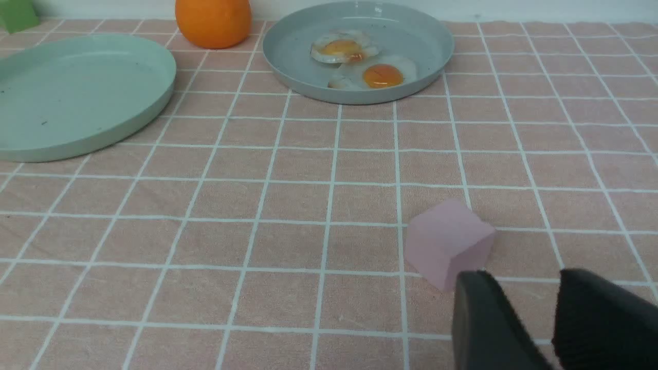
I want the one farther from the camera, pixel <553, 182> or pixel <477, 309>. Pixel <553, 182> lies farther out.
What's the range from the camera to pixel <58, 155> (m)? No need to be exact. Its depth is about 0.36 metres.
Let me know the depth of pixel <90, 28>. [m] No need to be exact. 0.53 metres from the camera.
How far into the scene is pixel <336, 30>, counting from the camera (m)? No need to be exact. The camera is 0.52 metres from pixel <336, 30>.
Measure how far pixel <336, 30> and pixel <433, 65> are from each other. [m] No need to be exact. About 0.13 metres, straight-line.
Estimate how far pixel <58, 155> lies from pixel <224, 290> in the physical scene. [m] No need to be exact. Roughly 0.19 metres in a straight line.
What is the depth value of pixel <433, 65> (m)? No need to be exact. 0.46 metres.
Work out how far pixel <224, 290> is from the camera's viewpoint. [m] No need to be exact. About 0.27 metres.
